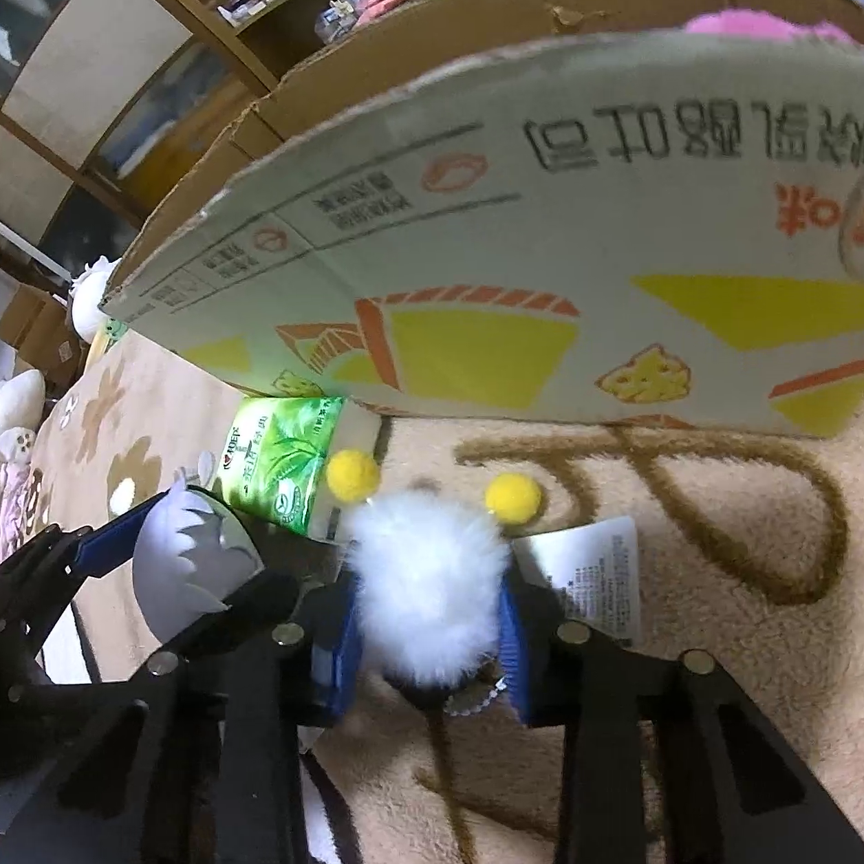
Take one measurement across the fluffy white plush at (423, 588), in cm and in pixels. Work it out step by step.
Actual span: about 3.6 cm
Endpoints: (358, 586), (498, 591)
Span in pixels = sqrt((498 - 358)^2 + (591 - 586)^2) = 140 px
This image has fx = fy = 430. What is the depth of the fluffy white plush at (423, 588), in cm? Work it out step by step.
Distance from the camera = focal length * actual span / span in pixels = 430 * 3.6 / 140 = 11.1 cm
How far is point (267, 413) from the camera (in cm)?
16.7
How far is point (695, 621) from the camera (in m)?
0.090
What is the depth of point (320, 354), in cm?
12.6
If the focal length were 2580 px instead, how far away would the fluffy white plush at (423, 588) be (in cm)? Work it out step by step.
Distance from the camera = focal length * actual span / span in pixels = 2580 * 3.6 / 140 = 66.3 cm
